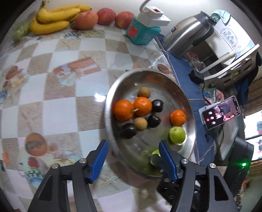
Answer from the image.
Depth of the steel bowl seen at <114, 91> from the viewer?
Answer: Approx. 15.6 cm.
From where this photo was taken, how far away is the teal box seen at <142, 32>?
Answer: Approx. 21.9 cm.
Please estimate how far the steel bowl seen at <114, 91> lies from the steel kettle seen at <186, 37>.
Answer: Approx. 38.0 cm.
Please estimate how far the surface at <128, 172> lies from the surface at <123, 111>.
Answer: Approx. 11.1 cm.
Camera-to-surface at <91, 101> range?
Answer: Approx. 16.8 cm.
How much distance separates the camera from the steel kettle seen at <186, 37>?
Answer: Approx. 26.6 cm.
How far do you reckon the teal box seen at <142, 32> is from the surface at <126, 97>?
Answer: Approx. 21.1 cm.
How far from the camera would you say the surface at <98, 95> is?
Answer: Approx. 17.6 cm.
